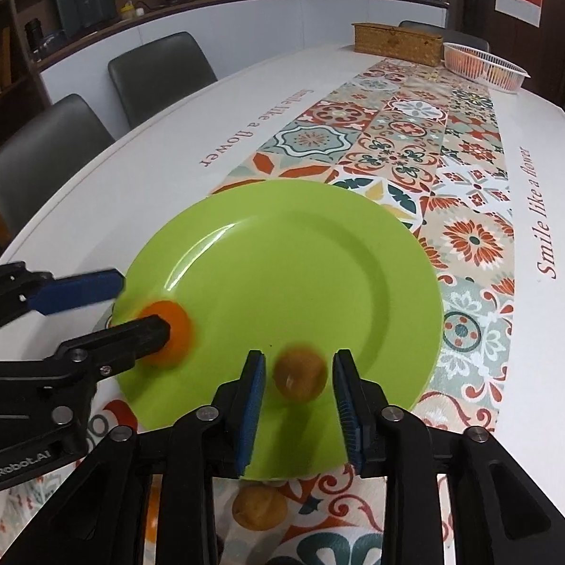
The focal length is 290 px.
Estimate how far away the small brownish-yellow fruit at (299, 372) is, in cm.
15.0
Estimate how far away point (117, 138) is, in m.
0.766
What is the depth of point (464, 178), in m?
0.270
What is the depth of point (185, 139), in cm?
35.9
